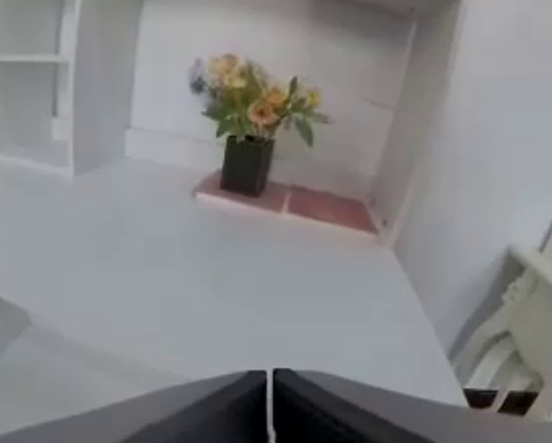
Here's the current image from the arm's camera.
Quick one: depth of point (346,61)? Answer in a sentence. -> Point (346,61) has a depth from the camera of 69.8 centimetres.
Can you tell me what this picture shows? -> A robot gripper faces a white surface where a dark pot of yellow and orange flowers stands on reddish tiles or flat pieces near the back wall.
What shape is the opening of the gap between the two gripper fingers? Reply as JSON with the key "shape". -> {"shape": "narrow vertical slit"}
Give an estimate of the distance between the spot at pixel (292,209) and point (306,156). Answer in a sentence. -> The distance separating the spot at pixel (292,209) and point (306,156) is roughly 20.7 centimetres.
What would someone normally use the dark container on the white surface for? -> It is normally used for holding flowers or plants.
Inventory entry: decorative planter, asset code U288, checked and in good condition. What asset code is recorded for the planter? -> U288
